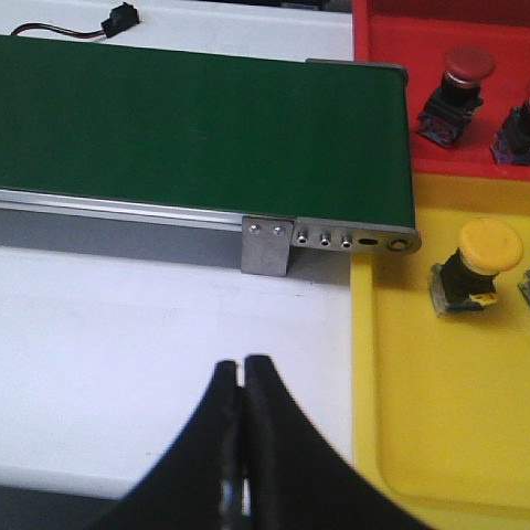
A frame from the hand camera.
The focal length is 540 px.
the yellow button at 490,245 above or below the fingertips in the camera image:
above
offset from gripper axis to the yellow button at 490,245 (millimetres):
144 right, 39 down
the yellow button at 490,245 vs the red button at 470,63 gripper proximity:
yellow button
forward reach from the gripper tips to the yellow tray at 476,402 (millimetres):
195
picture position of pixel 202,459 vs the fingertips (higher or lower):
lower
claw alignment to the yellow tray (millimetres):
146 right, 140 down
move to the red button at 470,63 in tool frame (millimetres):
167 right, 59 up, 334 forward
